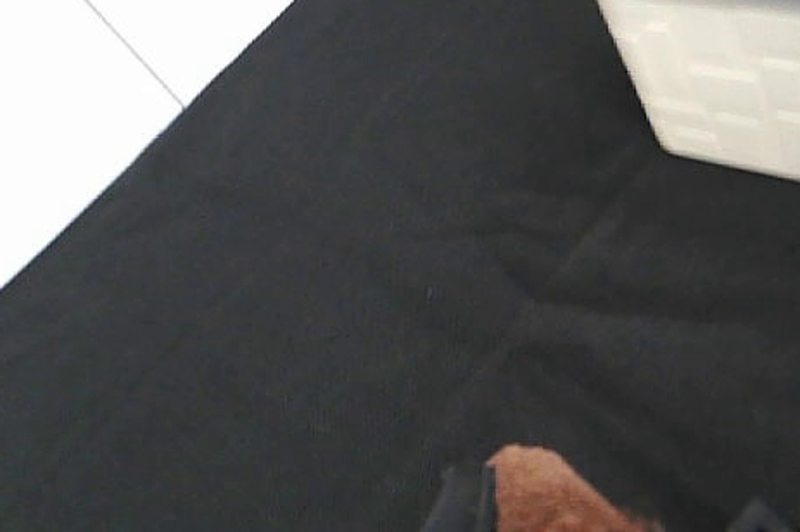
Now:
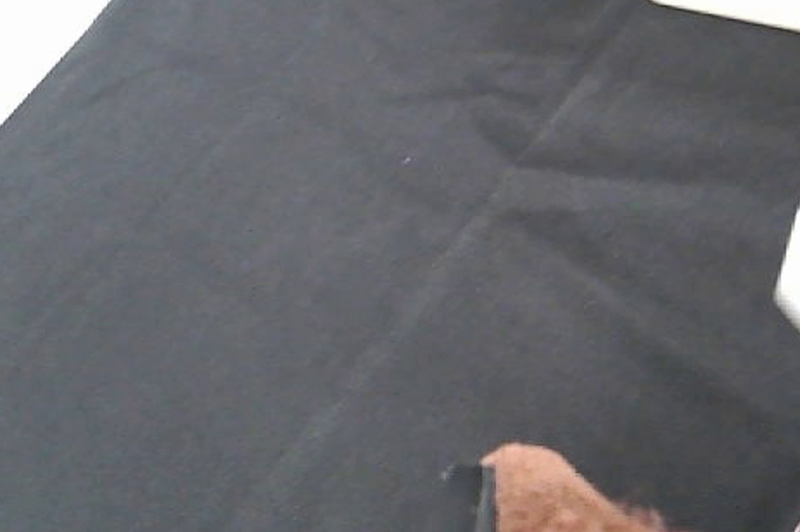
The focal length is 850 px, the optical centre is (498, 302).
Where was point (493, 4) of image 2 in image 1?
[516, 150]
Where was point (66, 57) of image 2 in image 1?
[109, 189]
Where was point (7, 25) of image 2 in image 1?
[57, 158]
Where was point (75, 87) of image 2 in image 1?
[115, 216]
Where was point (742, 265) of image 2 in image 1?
[757, 403]
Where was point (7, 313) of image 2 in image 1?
[31, 433]
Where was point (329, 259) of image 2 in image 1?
[351, 387]
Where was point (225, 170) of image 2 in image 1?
[254, 298]
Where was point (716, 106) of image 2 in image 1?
[728, 249]
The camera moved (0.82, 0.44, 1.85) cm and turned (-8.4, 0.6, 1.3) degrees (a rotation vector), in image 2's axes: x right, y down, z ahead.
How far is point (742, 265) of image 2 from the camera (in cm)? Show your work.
Match in image 1: (757, 403)
Lens distortion: small
Corrected for the turn = (757, 403) rotated by (8.4, -0.6, -1.3) degrees = (747, 272)
Disparity in y = 272 - 265 = 7 px, too small to triangulate
Depth ≈ 57.5 cm
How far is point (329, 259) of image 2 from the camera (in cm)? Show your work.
Match in image 1: (351, 387)
Lens distortion: small
Corrected for the turn = (351, 387) rotated by (8.4, -0.6, -1.3) degrees = (343, 266)
Disparity in x = 343 - 329 = 14 px
Pixels from centre = 343 - 498 = -155 px
Depth = (focal length · move right - pixels from centre · move ahead) / disparity = (850 · 0.82 - (-155) · 1.85) / 14 = (697 - (-286.75)) / 14 = 983.75 / 14 = 70.3 cm
